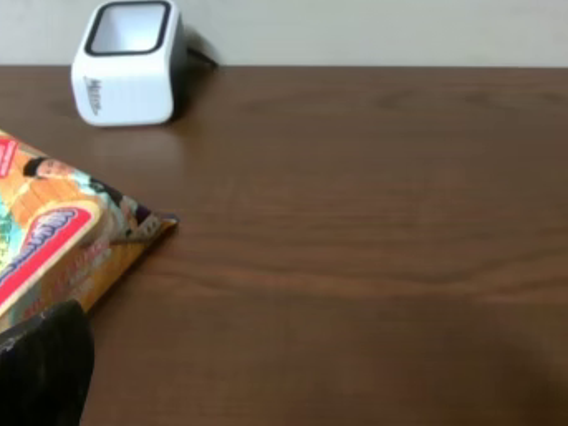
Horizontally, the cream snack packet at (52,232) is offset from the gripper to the left.
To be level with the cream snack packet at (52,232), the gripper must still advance 167 mm.
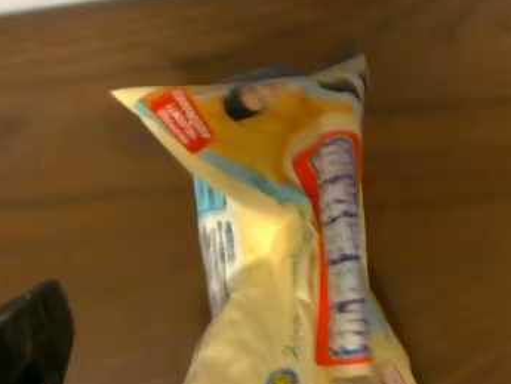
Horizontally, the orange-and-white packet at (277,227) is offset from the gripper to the left.
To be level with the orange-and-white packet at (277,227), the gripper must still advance 94 mm.
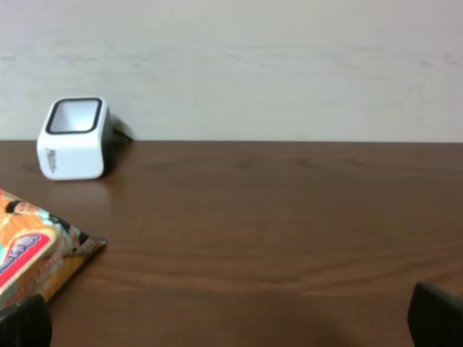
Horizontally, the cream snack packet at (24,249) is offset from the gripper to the left.
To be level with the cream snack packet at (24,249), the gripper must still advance 166 mm.
